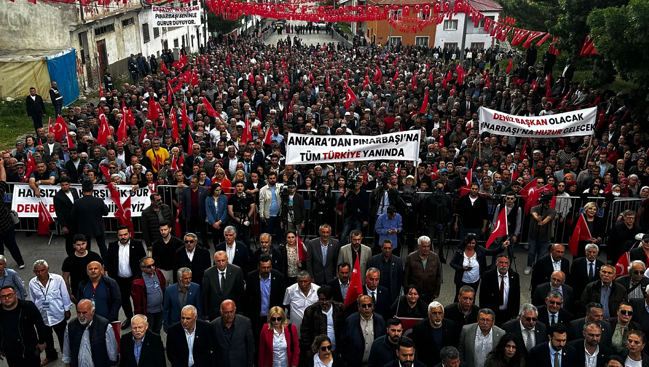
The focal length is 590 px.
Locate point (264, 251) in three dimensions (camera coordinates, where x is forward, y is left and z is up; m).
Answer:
(7.59, 0.77, -0.87)

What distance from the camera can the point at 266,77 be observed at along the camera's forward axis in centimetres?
2477

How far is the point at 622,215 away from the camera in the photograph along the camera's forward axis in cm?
874

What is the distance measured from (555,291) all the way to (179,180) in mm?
6368

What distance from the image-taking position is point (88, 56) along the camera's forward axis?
28766 mm

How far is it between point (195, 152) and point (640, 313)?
28.0 ft

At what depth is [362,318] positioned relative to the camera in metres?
6.32

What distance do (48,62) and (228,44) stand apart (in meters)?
22.2

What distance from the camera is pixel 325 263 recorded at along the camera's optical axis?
26.4ft

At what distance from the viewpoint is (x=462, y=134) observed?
47.0 feet

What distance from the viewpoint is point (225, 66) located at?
27.7m

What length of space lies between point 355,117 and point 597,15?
642cm

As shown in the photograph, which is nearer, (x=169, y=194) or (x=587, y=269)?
(x=587, y=269)

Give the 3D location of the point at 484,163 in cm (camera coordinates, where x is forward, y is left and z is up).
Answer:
(1183, -319, 41)

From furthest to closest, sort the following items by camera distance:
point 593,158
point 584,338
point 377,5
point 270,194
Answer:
point 377,5
point 593,158
point 270,194
point 584,338

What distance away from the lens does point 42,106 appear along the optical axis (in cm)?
1888

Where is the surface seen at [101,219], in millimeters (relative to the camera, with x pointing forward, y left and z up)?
(9070, 3417, -553)

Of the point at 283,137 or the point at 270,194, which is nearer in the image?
the point at 270,194

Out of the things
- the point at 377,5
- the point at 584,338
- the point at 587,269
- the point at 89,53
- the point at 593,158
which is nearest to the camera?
the point at 584,338

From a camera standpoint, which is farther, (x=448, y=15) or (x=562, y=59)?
(x=448, y=15)

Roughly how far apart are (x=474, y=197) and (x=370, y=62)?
67.1ft

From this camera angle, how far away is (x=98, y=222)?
904 centimetres

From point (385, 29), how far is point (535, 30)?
3581 centimetres
